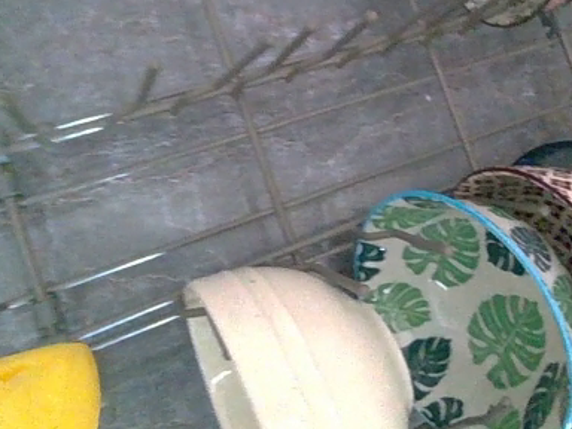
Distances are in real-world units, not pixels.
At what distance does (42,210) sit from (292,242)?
0.405ft

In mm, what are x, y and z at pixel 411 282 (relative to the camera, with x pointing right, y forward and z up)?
(66, 302, -35)

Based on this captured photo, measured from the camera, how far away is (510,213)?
23.9 centimetres

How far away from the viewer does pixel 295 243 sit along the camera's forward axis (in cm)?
31.9

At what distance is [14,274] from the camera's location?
0.296 m

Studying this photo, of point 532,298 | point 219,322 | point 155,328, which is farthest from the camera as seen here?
point 155,328

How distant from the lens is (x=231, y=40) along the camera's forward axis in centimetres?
32.5

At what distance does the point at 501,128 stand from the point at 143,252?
22.2cm

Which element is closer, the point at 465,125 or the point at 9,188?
the point at 9,188

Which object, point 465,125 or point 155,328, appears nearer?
point 155,328

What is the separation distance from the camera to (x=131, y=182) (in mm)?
309

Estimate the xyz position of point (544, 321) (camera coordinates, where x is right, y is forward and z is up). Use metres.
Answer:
(0.118, 0.259, -0.049)

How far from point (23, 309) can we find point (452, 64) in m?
0.269

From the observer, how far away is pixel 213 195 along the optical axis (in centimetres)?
31.6

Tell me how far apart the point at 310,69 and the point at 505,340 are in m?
0.179

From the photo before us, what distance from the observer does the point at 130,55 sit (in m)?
0.314

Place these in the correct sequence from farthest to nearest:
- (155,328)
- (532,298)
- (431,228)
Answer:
(155,328) > (431,228) > (532,298)

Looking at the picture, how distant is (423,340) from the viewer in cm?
30.1

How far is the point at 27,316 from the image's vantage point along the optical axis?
0.969 ft

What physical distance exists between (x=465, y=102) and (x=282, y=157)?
122mm

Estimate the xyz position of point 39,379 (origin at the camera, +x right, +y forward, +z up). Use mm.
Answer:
(-33, 86, -22)

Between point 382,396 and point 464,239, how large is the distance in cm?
10.8

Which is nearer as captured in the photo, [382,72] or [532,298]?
[532,298]
